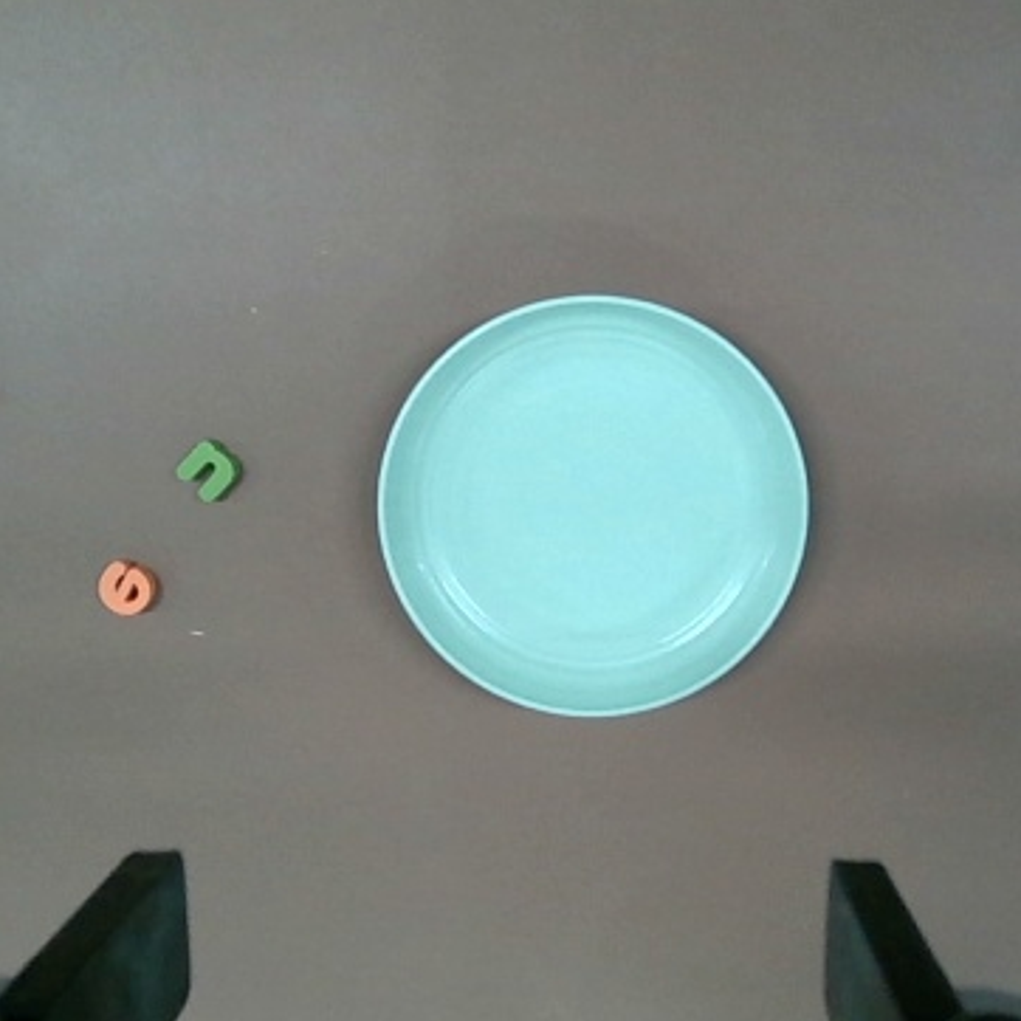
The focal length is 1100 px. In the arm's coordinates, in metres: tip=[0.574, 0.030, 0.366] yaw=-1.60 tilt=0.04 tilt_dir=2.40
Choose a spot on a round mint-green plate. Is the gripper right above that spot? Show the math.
Round mint-green plate: pixel (590, 469)
Where the gripper would land: (579, 499)
Error right in the image ≈ 0.007 m
Error up in the image ≈ 0.014 m
Image right, in the arm's axes = (cos(yaw), sin(yaw)) = (cos(-1.60), sin(-1.60)) = (-0.029, -1.000)
Image up, in the arm's axes = (-sin(yaw), cos(yaw)) = (1.000, -0.029)
Move = error right × image right + error up × image up = 0.007 × (-0.029, -1.000) + 0.014 × (1.000, -0.029) = (0.014, -0.007) m
Target = tip + move = (0.574, 0.030) + (0.014, -0.007) = (0.588, 0.023) m
Distance to move = √(0.014² + (-0.007)²) = 0.016 m
Lined up (within 0.02 m)? 0.016 < 0.02, so yes
